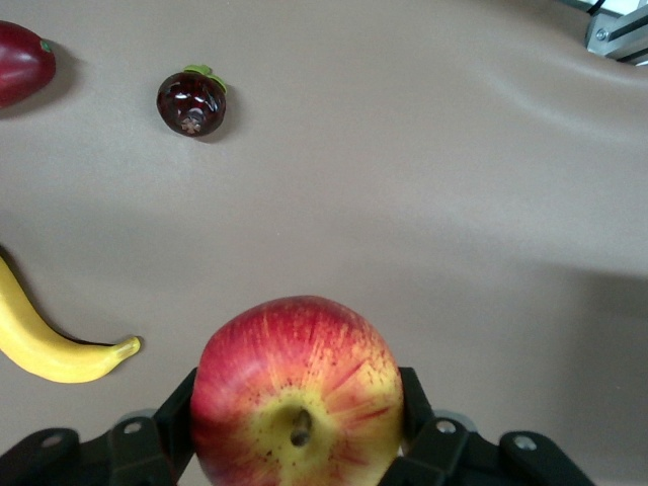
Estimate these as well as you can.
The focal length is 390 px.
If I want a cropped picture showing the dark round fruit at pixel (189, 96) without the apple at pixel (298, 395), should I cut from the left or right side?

right

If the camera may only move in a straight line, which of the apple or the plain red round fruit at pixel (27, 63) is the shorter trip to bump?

the apple

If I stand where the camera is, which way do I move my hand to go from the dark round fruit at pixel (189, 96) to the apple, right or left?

right

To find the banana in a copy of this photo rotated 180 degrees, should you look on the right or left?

right

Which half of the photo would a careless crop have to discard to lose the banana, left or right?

left

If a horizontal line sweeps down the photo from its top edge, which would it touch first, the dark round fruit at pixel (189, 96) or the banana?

the dark round fruit

